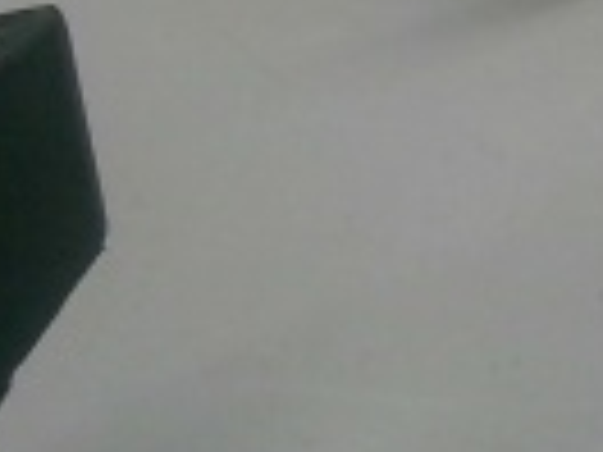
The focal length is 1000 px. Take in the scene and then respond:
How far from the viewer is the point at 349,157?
21.8 cm

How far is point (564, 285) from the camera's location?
0.606 feet

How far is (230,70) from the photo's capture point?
24.5cm

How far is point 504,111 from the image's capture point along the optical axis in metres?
0.226

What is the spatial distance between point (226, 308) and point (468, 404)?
0.156 ft

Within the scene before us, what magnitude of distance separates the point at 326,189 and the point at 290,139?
0.019 metres

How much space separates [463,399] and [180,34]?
0.430 ft

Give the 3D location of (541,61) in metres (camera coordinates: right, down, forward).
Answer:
(0.059, -0.041, 0.240)

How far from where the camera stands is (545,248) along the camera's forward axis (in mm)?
193

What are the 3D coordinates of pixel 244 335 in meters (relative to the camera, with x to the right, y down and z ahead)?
(-0.009, 0.019, 0.183)

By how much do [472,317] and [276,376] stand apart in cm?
3.6

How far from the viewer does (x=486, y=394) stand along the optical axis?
16.8cm

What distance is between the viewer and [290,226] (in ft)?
0.665

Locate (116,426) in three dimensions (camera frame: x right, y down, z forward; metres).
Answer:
(-0.027, 0.031, 0.172)

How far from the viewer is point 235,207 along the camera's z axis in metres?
0.208

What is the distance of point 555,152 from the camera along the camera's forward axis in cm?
21.4

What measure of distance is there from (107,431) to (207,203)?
2.15 inches

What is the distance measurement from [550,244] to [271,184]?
0.193 ft
